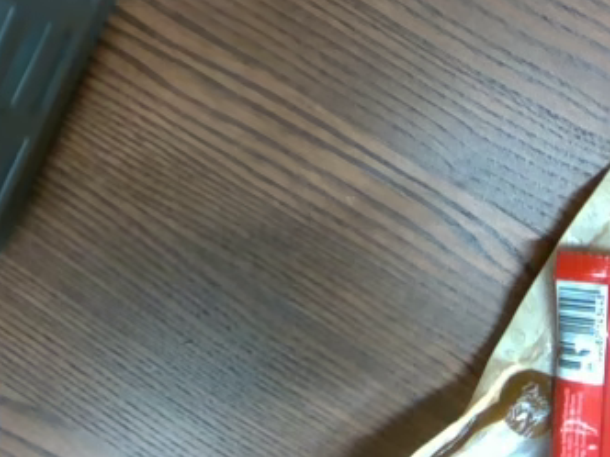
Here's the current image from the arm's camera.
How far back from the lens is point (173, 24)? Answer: 22.0 centimeters
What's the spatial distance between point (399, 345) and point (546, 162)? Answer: 8.7 centimeters
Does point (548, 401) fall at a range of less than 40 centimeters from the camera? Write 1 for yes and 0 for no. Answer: 1
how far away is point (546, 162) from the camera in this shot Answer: 21.8 centimeters
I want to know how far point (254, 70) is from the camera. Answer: 22.0 centimeters
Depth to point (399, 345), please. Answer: 23.0 centimeters
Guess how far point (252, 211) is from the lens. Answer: 22.7 centimeters
